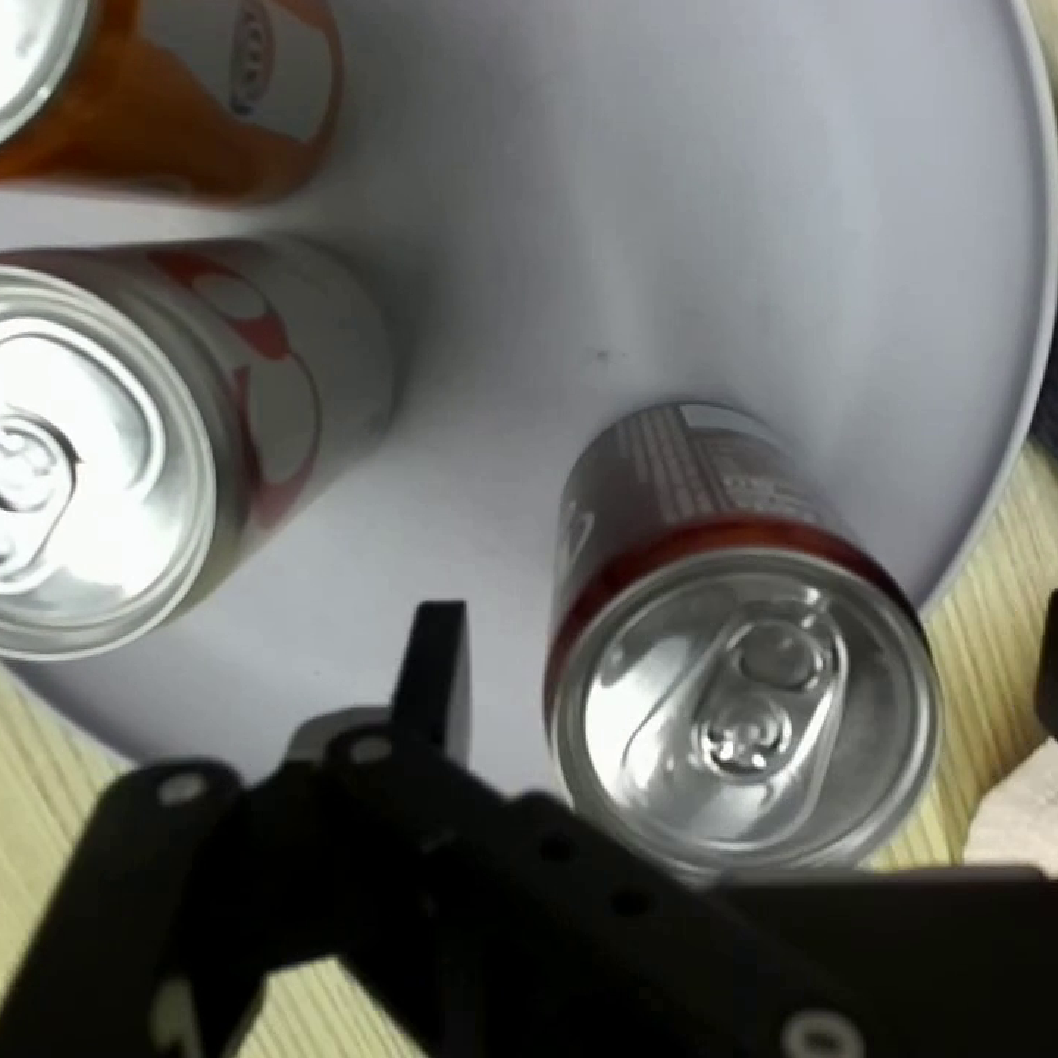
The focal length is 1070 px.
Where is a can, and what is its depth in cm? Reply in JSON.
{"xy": [738, 663], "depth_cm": 14.6}
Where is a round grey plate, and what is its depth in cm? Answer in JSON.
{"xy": [659, 200], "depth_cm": 22.9}
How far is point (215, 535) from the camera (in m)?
0.145
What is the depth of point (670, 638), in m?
0.146
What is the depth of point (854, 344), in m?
0.233
